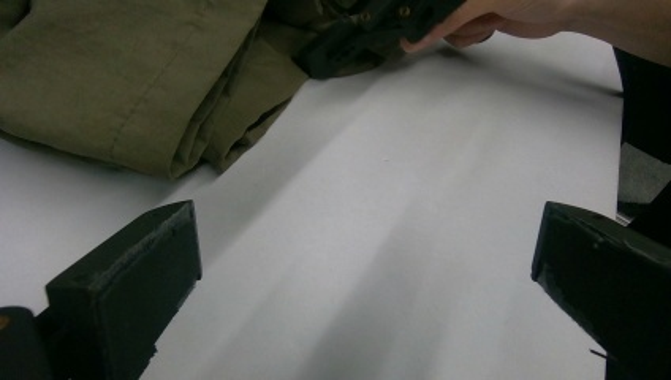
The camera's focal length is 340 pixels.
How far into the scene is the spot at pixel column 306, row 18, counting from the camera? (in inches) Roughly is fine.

around 9 inches

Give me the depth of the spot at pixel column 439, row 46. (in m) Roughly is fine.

around 0.28 metres

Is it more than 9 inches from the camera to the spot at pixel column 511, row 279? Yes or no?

no

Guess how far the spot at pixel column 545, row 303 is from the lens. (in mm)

around 160 millimetres

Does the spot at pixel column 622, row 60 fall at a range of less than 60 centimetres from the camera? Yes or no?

yes

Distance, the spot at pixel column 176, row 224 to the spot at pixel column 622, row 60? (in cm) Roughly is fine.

around 46 centimetres

